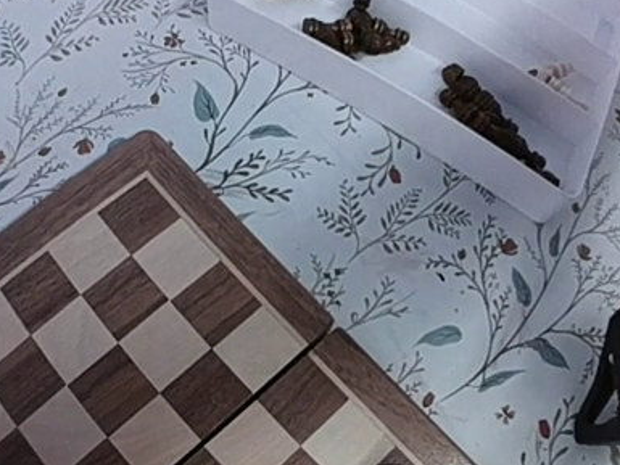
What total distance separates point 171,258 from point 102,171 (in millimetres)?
62

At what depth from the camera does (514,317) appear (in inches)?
11.47

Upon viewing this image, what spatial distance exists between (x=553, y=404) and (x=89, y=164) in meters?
0.293

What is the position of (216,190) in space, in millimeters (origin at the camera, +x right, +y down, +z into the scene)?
(-51, -23, 300)

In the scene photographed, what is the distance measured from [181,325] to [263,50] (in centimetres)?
19.0

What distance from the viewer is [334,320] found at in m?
0.252

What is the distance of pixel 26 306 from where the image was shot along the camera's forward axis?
0.232 m

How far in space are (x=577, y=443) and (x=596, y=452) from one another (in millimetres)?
20

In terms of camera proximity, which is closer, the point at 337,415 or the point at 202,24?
the point at 337,415

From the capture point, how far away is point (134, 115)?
314 mm

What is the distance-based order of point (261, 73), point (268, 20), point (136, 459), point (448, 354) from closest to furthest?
1. point (136, 459)
2. point (448, 354)
3. point (268, 20)
4. point (261, 73)

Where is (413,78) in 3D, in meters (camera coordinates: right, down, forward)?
(0.068, -0.104, 0.354)

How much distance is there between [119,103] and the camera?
316 millimetres

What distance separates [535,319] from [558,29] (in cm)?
22.9

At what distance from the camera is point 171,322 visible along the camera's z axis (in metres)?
0.239

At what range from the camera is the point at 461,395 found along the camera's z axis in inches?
10.57

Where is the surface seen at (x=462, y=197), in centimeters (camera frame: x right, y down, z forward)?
(9.2, -2.2, 32.1)

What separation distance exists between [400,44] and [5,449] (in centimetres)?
33.2

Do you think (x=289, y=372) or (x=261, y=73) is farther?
(x=261, y=73)

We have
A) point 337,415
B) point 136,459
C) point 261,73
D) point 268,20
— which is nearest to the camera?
point 136,459

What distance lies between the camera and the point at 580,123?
1.094 ft

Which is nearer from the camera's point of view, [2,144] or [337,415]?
[337,415]

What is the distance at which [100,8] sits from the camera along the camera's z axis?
349 mm
